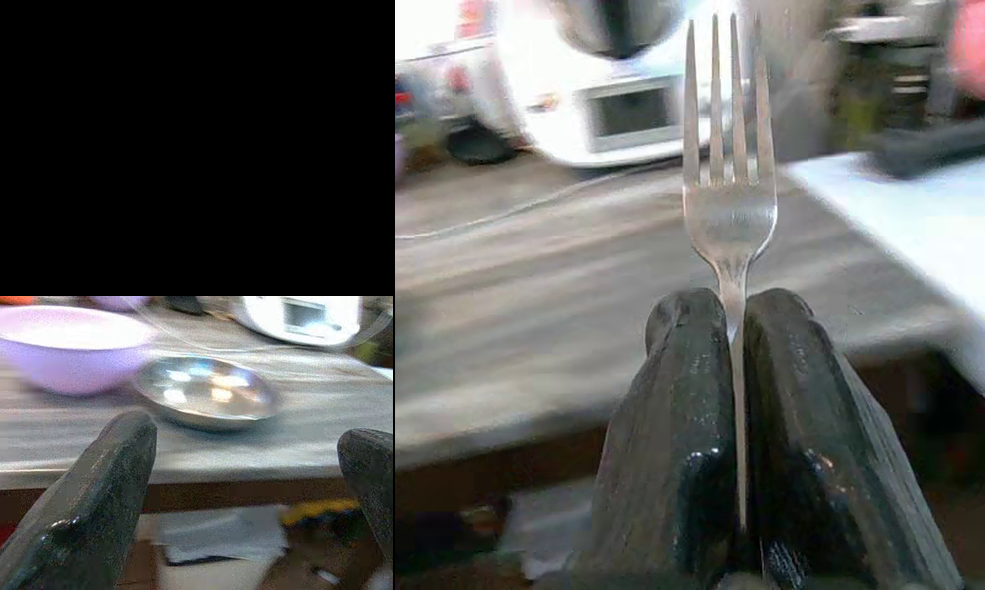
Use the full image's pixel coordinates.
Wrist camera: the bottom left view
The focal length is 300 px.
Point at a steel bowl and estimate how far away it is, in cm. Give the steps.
Position in the image: (207, 391)
Endpoints: (133, 385), (276, 399)
Size in pixels = sqrt((276 - 133)**2 + (399 - 385)**2) = 144 px
Physical size ~ 16.2 cm
Depth = focal length * physical size / size in pixels = 300 * 16.2 / 144 = 33.8 cm
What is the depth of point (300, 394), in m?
0.444
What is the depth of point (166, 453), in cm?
27.4
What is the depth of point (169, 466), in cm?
26.0
